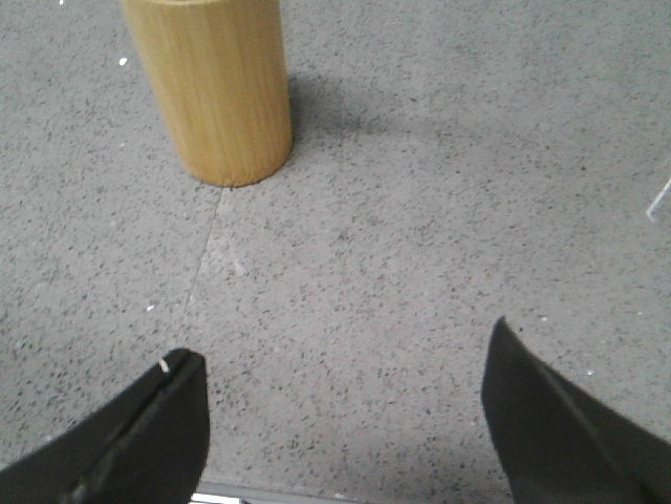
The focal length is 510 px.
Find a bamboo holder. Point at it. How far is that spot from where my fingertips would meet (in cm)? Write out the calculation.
Where the fingertips would meet: at (345, 381), depth ≈ 11.7 cm
Bamboo holder: at (211, 53), depth ≈ 25.7 cm
Ahead = object depth − fingertip depth = 25.7 − 11.7 = 14.0 cm
Right of the fingertips ≈ -6.3 cm
Down from the fingertips ≈ -12.4 cm
Distance = √(ahead² + right² + down²) = √(14.0² + (-6.3)² + (-12.4)²) = 19.7 cm
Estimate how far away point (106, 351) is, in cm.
28.1
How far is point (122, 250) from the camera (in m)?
0.32
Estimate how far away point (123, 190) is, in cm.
34.2
